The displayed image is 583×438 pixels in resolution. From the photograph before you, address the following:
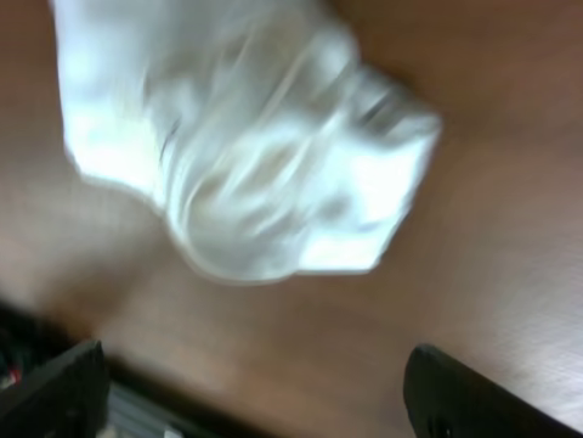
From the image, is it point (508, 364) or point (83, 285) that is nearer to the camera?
point (508, 364)

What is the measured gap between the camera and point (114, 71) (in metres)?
0.197

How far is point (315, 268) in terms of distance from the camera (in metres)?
0.229

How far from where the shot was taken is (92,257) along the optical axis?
1.107 feet

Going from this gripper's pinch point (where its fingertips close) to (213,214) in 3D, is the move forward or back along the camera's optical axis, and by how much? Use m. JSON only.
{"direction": "forward", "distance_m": 0.111}

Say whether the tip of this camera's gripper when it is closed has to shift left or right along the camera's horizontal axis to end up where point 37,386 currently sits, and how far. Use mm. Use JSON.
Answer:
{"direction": "left", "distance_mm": 36}

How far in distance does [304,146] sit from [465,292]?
128mm

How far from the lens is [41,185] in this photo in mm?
334

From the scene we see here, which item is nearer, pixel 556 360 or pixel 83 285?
pixel 556 360

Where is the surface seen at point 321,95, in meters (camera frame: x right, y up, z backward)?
(0.014, 0.061, -0.196)

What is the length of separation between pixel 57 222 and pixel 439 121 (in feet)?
1.053

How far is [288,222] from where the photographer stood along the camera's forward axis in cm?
21.3

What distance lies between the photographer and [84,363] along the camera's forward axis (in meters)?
0.080

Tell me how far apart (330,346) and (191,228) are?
137 mm

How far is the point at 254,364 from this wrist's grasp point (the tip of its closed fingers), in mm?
228

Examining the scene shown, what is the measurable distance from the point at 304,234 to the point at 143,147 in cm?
9.9

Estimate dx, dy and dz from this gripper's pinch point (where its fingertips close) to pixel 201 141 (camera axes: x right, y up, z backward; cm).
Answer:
(-3.6, 7.3, -9.7)

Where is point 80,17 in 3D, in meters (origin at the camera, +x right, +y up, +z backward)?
(-0.111, 0.106, -0.197)

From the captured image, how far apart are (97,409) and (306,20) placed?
0.629 feet

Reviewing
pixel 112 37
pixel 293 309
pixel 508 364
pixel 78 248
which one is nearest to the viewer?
pixel 112 37

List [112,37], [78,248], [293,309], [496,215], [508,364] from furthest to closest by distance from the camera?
[78,248] → [293,309] → [508,364] → [496,215] → [112,37]

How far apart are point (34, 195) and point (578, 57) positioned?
399 millimetres

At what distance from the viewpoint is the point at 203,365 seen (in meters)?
0.327

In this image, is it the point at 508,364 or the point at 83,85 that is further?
the point at 508,364

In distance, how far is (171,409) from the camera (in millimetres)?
345

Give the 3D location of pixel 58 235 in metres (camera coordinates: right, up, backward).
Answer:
(-0.214, -0.015, -0.345)

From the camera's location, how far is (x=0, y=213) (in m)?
0.366
